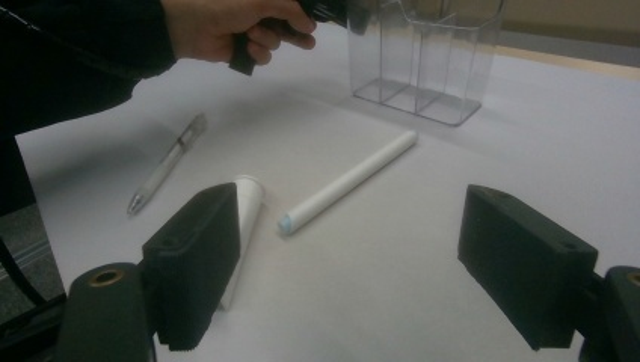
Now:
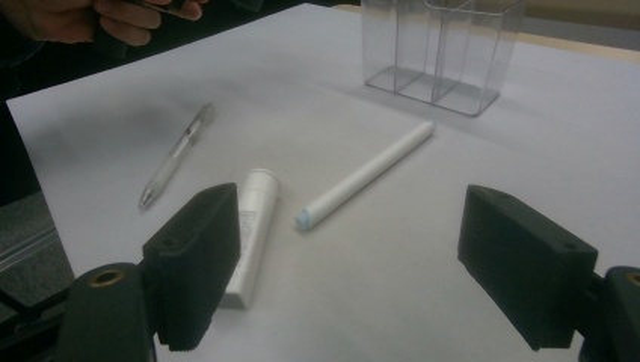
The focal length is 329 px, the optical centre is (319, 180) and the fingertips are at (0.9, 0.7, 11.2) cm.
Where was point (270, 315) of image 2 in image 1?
[252, 316]
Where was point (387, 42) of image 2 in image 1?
[372, 56]
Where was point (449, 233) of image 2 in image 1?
[439, 235]
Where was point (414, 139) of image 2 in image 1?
[397, 148]
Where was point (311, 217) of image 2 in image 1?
[293, 222]
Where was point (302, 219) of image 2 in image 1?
[284, 224]
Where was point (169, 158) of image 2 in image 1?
[159, 165]
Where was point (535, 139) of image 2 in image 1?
[513, 147]
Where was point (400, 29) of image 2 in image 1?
[384, 43]
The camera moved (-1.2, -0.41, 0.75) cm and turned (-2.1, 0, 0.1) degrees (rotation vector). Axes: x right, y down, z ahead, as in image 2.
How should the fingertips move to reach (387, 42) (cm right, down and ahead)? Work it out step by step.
In image 1: (372, 56)
Lens distortion: small
Without the rotation = (372, 56) rotated by (2.1, 0, -0.1) degrees = (373, 42)
Disparity in x = 373 - 387 = -14 px
Pixels from centre = 373 - 319 = 54 px
Depth = (focal length * move right - pixels from centre * move ahead) / disparity = (329 * (-1.2) - 54 * 0.75) / (-14) = (-394.8 - 40.5) / (-14) = -435.3 / (-14) = 31.1 cm
Right of the camera = (x - centre x) * depth / focal length = (387 - 319) * 31.1 / 329 = 6.4 cm
Down from the camera = (y - centre y) * depth / focal length = (42 - 180) * 31.1 / 329 = -13.0 cm
Offset = (right, down, depth) - fingertips = (6.4, -13.0, 31.1) - (0.9, 0.7, 11.2) = (5.5, -13.7, 19.9) cm
Would closing now pinch that exact spot? no
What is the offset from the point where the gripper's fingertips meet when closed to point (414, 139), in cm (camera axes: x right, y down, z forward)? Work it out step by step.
In image 1: (397, 148)
Lens distortion: small
Without the rotation = (397, 148) rotated by (2.1, 0, -0.1) degrees = (397, 136)
Disparity in x = 397 - 414 = -17 px
Pixels from centre = 397 - 319 = 78 px
Depth = (focal length * move right - pixels from centre * move ahead) / disparity = (329 * (-1.2) - 78 * 0.75) / (-17) = (-394.8 - 58.5) / (-17) = -453.3 / (-17) = 26.7 cm
Right of the camera = (x - centre x) * depth / focal length = (414 - 319) * 26.7 / 329 = 7.7 cm
Down from the camera = (y - centre y) * depth / focal length = (139 - 180) * 26.7 / 329 = -3.3 cm
Offset = (right, down, depth) - fingertips = (7.7, -3.3, 26.7) - (0.9, 0.7, 11.2) = (6.8, -4.0, 15.5) cm
Would closing now pinch that exact spot? no
